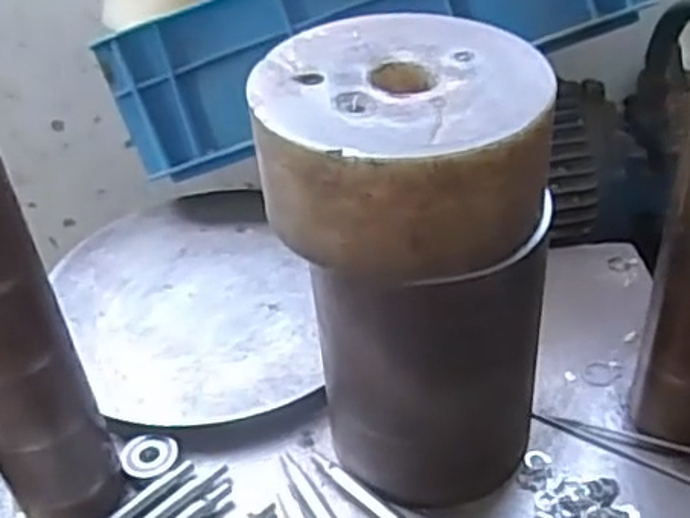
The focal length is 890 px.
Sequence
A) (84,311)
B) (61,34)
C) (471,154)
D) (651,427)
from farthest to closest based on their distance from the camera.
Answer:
(61,34), (84,311), (651,427), (471,154)

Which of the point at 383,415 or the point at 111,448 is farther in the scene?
the point at 111,448

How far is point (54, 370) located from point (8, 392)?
2.7 centimetres

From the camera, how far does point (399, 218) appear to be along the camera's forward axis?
15.95 inches

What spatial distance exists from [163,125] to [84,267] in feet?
0.43

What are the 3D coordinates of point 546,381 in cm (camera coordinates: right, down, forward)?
(14.1, 8.6, 60.9)

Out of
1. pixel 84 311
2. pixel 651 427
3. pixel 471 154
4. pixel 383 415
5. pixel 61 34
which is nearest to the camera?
pixel 471 154

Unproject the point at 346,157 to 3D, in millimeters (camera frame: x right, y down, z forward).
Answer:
(1, -43, 388)

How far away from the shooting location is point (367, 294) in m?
0.44

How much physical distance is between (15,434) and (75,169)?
0.64 metres

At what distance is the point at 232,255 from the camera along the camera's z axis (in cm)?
72.6

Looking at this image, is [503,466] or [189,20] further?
[189,20]

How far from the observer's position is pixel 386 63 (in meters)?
0.46

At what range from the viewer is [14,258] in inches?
17.87

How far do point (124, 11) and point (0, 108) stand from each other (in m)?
0.23

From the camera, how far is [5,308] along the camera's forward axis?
461 millimetres

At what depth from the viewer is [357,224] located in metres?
0.41

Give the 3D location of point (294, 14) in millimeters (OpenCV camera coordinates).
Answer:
(-37, -187, 708)

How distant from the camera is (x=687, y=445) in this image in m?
0.55

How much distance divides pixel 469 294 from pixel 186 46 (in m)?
0.38

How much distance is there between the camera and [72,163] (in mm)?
1082

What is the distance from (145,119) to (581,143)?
394mm
